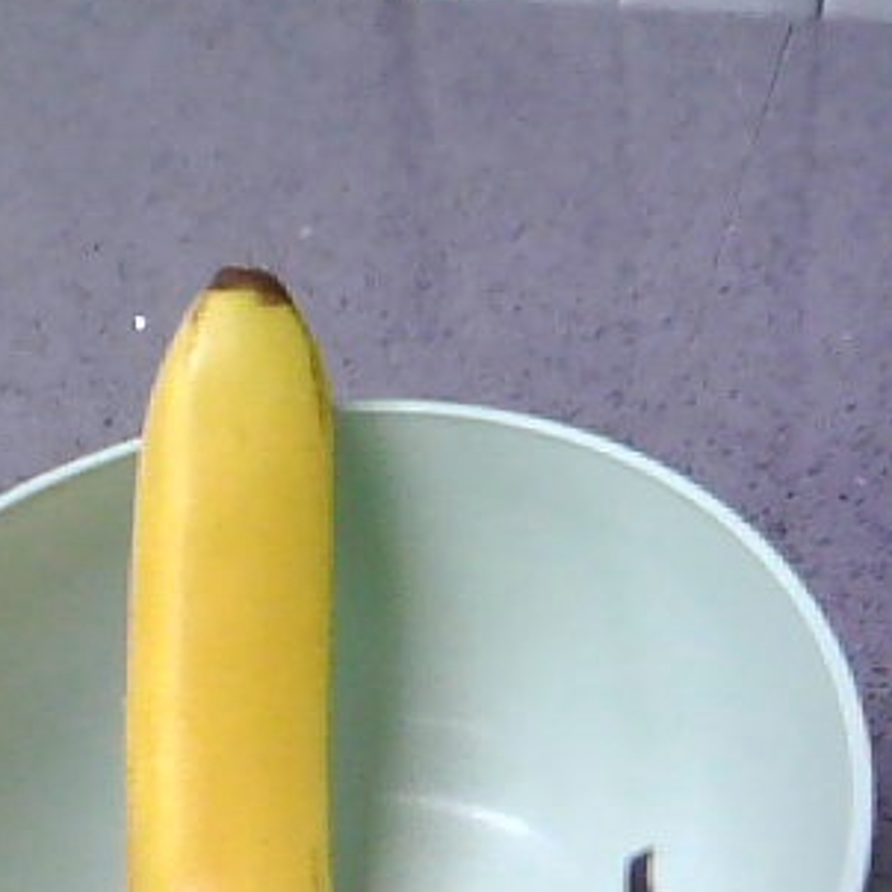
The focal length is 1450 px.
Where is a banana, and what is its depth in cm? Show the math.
Pixel: (231, 787)
Edges: (129, 779), (330, 770)
Apparent size = sqrt((330 - 129)**2 + (779 - 770)**2) = 201 px
Actual size ~ 3.9 cm
Distance = focal length * actual size / apparent size = 1450 * 3.9 / 201 = 28.1 cm
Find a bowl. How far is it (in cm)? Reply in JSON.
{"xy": [630, 669], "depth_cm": 31.9}
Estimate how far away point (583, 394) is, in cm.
47.5
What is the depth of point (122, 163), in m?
0.59
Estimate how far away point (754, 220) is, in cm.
54.3
